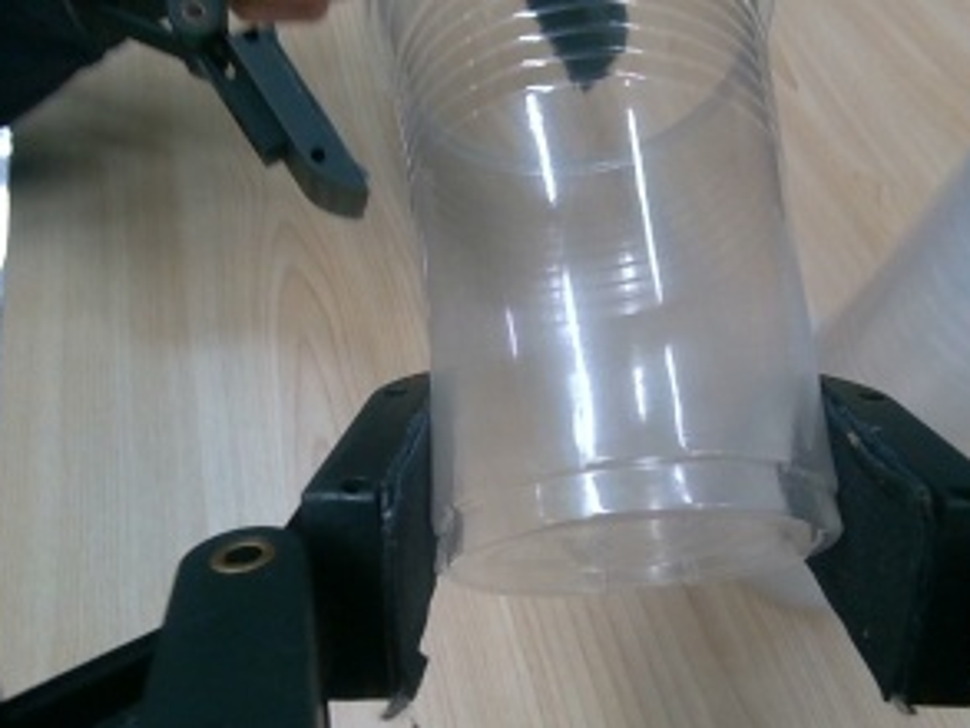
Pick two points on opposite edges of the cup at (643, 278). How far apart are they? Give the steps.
True size ~ 4.4 cm
Edges: (431, 303), (793, 262)
Size in the image = sqrt((793 - 431)**2 + (303 - 262)**2) = 364 px
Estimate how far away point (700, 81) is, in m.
0.082
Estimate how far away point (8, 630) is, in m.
0.256
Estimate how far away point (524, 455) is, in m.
0.076
